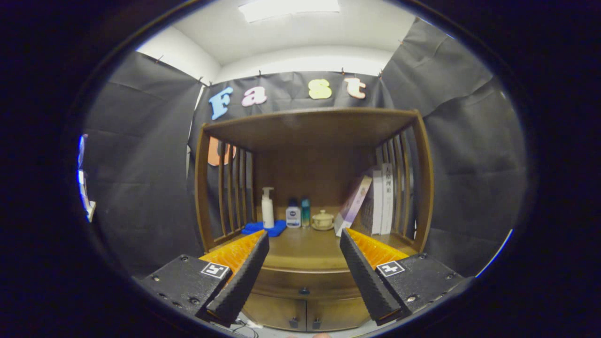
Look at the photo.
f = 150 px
Input: Which has the larger distance to the camera, the desk at [305, 248] or the drawer at [304, 282]?
1. the desk
2. the drawer
Output: 1.
Input: How far is the spot at pixel [314, 68] from where the picture was taken?
1. 0.68 m
2. 2.41 m
3. 1.28 m
4. 4.53 m
Output: 3.
Input: Which has the larger depth value, the spot at pixel [396, 112] or the spot at pixel [218, 254]?
1. the spot at pixel [218, 254]
2. the spot at pixel [396, 112]
Output: 2.
Input: is the spot at pixel [315, 264] closer than 0.1 m to the camera
1. Yes
2. No
Output: 2.
Input: From this vantage point, how far off is the spot at pixel [340, 269]?
1. 0.25 m
2. 0.12 m
Output: 1.
Input: Give the depth of the spot at pixel [384, 102] relative to the camera.
1. 0.26 m
2. 0.13 m
3. 1.04 m
4. 0.52 m
Output: 3.
Input: How far does the camera sit from the spot at pixel [177, 190]?
1. 0.75 m
2. 1.09 m
3. 1.60 m
Output: 1.
Input: Length of the straight line joining the drawer at [304, 282] and the desk at [305, 248]?
1. 0.46 m
2. 0.25 m
3. 0.13 m
Output: 3.
